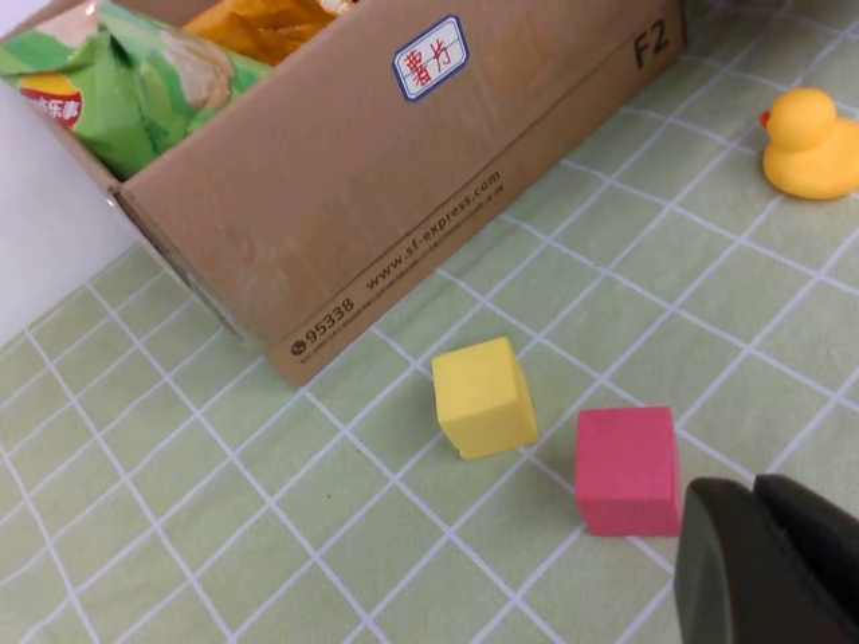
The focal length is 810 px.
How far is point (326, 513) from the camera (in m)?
0.37
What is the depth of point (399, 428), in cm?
38.4
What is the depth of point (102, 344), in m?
0.50
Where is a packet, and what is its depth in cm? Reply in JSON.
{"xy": [124, 79], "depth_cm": 34.3}
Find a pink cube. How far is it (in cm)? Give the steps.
Location: (627, 463)
Endpoints: (627, 408), (627, 535)
Span in pixels = 535 - 408 = 127 px
Actual span ~ 5.0 cm
Distance = focal length * actual span / span in pixels = 810 * 5.0 / 127 = 31.9 cm
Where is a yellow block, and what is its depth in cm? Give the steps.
Location: (485, 408)
Endpoints: (467, 347), (497, 453)
Span in pixels = sqrt((497 - 467)**2 + (453 - 347)**2) = 110 px
Actual span ~ 4.8 cm
Distance = focal length * actual span / span in pixels = 810 * 4.8 / 110 = 35.3 cm
